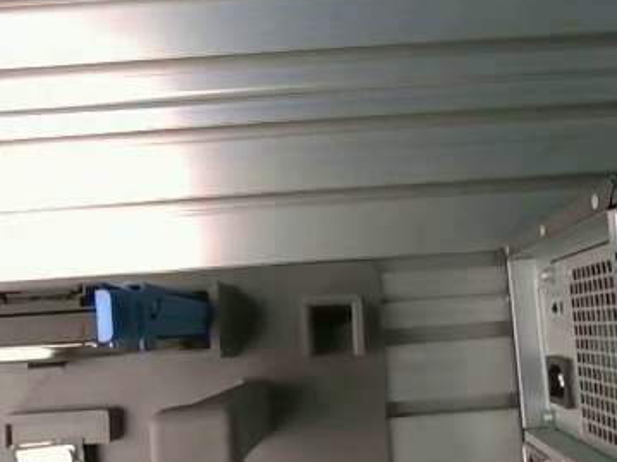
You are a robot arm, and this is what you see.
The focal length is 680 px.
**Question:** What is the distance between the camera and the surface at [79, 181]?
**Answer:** 39.5cm

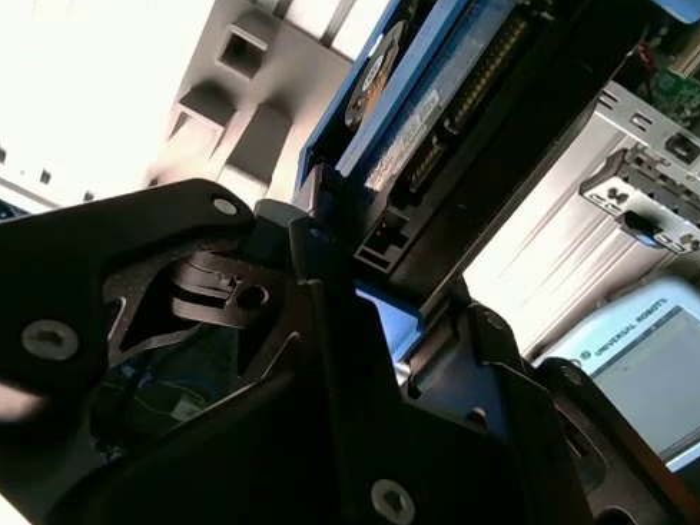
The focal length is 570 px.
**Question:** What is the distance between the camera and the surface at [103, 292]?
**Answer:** 8.2cm

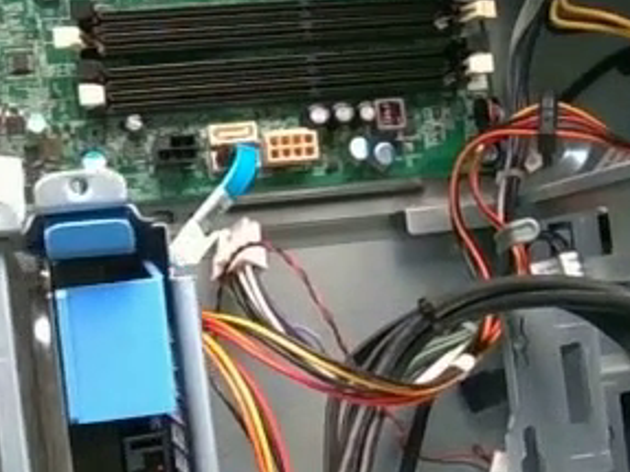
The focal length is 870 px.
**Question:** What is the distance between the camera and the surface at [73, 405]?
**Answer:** 15.7cm

